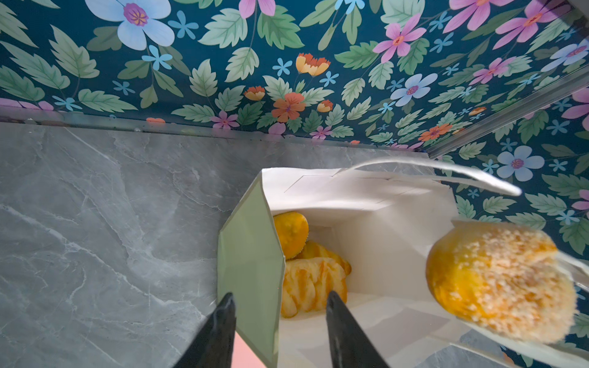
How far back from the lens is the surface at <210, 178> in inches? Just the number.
15.8

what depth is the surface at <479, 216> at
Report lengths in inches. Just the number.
25.2

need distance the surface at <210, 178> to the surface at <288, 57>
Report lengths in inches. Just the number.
9.7

